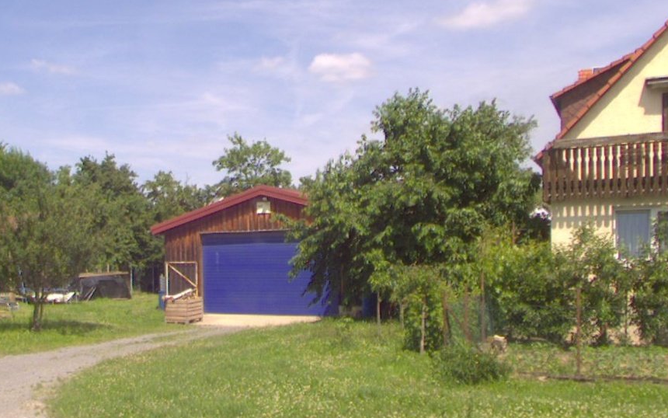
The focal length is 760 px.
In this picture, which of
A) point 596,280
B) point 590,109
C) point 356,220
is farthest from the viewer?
point 356,220

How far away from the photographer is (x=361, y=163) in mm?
24384

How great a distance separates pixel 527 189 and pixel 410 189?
10.4 ft

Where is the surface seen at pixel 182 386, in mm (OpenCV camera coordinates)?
(-2130, 2405, 10469)

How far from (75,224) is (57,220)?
4.34 ft

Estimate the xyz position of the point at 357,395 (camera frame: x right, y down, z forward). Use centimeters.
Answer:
(29, 236, 1009)

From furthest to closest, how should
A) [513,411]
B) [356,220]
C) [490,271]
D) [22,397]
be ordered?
1. [356,220]
2. [490,271]
3. [22,397]
4. [513,411]

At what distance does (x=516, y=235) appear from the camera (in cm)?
2080

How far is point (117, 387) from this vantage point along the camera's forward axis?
10.7 meters

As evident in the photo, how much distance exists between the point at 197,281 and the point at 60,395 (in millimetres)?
20622

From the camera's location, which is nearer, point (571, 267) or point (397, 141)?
point (571, 267)

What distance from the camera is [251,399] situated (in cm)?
985

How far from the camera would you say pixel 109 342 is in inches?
801

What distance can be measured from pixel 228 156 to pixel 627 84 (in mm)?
45235

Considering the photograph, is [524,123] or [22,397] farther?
[524,123]

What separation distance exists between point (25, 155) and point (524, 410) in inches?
2063

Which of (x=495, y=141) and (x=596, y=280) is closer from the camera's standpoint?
(x=596, y=280)

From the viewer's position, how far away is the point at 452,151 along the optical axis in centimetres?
2351

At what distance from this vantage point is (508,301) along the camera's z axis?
17.6 meters

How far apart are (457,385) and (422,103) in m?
14.8

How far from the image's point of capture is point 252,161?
64.4m

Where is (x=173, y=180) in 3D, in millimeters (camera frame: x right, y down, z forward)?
(-13922, -2397, 65085)

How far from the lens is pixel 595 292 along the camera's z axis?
17053 millimetres
